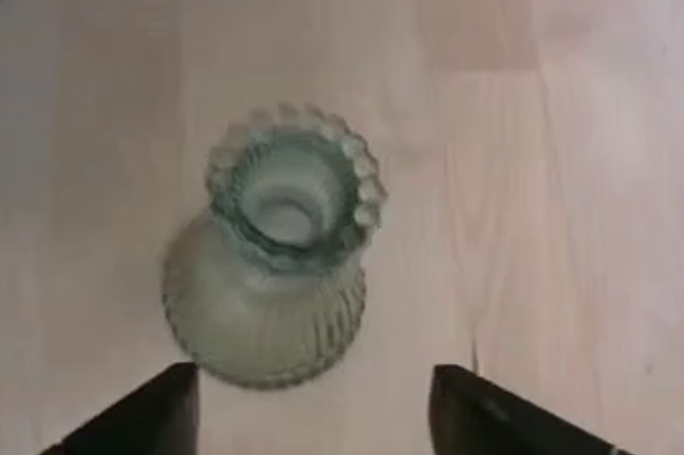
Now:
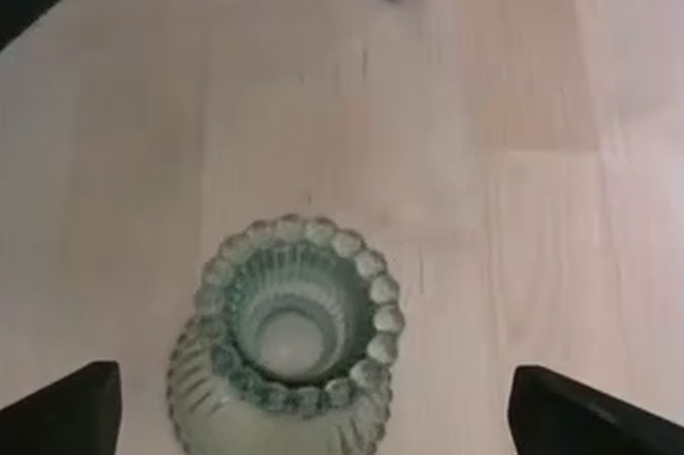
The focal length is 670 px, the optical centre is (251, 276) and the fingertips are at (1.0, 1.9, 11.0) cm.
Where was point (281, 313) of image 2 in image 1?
[272, 206]
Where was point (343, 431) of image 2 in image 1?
[327, 317]
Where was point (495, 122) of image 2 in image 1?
[446, 45]
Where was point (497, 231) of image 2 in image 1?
[452, 145]
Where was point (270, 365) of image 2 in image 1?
[273, 236]
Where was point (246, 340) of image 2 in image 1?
[250, 216]
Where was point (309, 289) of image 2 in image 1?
[298, 178]
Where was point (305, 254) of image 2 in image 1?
[297, 140]
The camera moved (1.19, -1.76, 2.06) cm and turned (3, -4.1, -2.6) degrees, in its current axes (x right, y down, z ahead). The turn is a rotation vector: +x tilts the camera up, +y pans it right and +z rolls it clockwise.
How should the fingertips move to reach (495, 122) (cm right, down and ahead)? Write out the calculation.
Same point in image 1: (446, 45)
Lens distortion: small
With the camera's turn undone = (446, 45) rotated by (-3, 4.1, 2.6) degrees = (505, 89)
Parallax in y = 89 - 122 = -33 px
Pixels from centre = 89 - 276 = -187 px
Depth = (focal length * move down - pixels from centre * move ahead) / parallax = (670 * (-1.76) - (-187) * 2.06) / (-33) = (-1179.2 - (-385.22)) / (-33) = -793.98 / (-33) = 24.1 cm
Right of the camera = (x - centre x) * depth / focal length = (495 - 251) * 24.1 / 670 = 8.8 cm
Down from the camera = (y - centre y) * depth / focal length = (122 - 276) * 24.1 / 670 = -5.5 cm
Offset = (right, down, depth) - fingertips = (8.8, -5.5, 24.1) - (1.0, 1.9, 11.0) = (7.8, -7.4, 13.1) cm
Is that point where the fingertips would close? no
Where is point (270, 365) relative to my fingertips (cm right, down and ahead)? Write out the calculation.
Same point in image 1: (273, 236)
Lens distortion: small
With the camera's turn undone = (273, 236) rotated by (-3, 4.1, 2.6) degrees = (322, 273)
Parallax in y = 273 - 365 = -92 px
Pixels from centre = 273 - 276 = -3 px
Depth = (focal length * move down - pixels from centre * move ahead) / parallax = (670 * (-1.76) - (-3) * 2.06) / (-92) = (-1179.2 - (-6.18)) / (-92) = -1173.02 / (-92) = 12.8 cm
Right of the camera = (x - centre x) * depth / focal length = (270 - 251) * 12.8 / 670 = 0.4 cm
Down from the camera = (y - centre y) * depth / focal length = (365 - 276) * 12.8 / 670 = 1.7 cm
Offset = (right, down, depth) - fingertips = (0.4, 1.7, 12.8) - (1.0, 1.9, 11.0) = (-0.6, -0.2, 1.8) cm
Is that point where the fingertips would close? no
